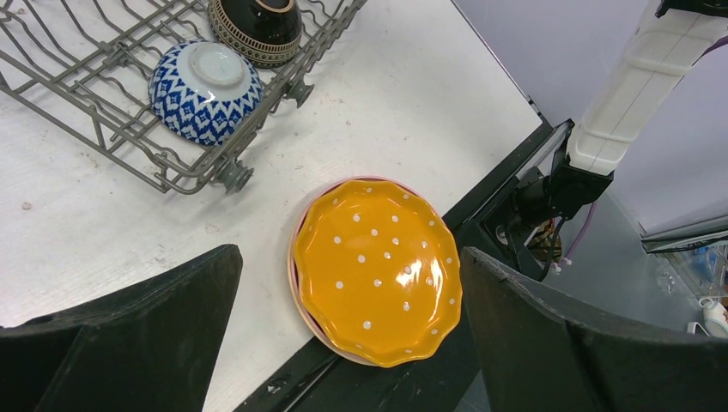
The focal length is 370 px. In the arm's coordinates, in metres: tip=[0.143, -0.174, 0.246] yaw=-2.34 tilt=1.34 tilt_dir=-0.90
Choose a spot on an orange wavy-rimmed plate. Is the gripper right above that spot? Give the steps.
Orange wavy-rimmed plate: pixel (375, 251)
Where the gripper would land: (233, 322)
Gap right in the image ≈ 0.131 m
Gap up in the image ≈ 0.080 m
Image right, in the arm's axes = (cos(yaw), sin(yaw)) = (cos(-2.34), sin(-2.34)) = (-0.696, -0.718)
Image up, in the arm's axes = (-sin(yaw), cos(yaw)) = (0.718, -0.696)
Move = gap right × image right + gap up × image up = 0.131 × (-0.696, -0.718) + 0.080 × (0.718, -0.696) = (-0.034, -0.150) m
Target = tip + move = (0.143, -0.174) + (-0.034, -0.150) = (0.109, -0.324) m
Distance to move = √((-0.034)² + (-0.150)²) = 0.154 m
Lined up (within 0.02 m)? 0.154 ≥ 0.02, so no
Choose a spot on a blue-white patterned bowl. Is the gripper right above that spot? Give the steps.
Blue-white patterned bowl: pixel (205, 90)
Where the gripper would land: (233, 322)
Gap right in the image ≈ -0.067 m
Gap up in the image ≈ 0.200 m
Image right, in the arm's axes = (cos(yaw), sin(yaw)) = (cos(-2.34), sin(-2.34)) = (-0.696, -0.718)
Image up, in the arm's axes = (-sin(yaw), cos(yaw)) = (0.718, -0.696)
Move = gap right × image right + gap up × image up = -0.067 × (-0.696, -0.718) + 0.200 × (0.718, -0.696) = (0.190, -0.091) m
Target = tip + move = (0.143, -0.174) + (0.190, -0.091) = (0.333, -0.265) m
Distance to move = √(0.190² + (-0.091)²) = 0.211 m
Lined up (within 0.02 m)? 0.211 ≥ 0.02, so no
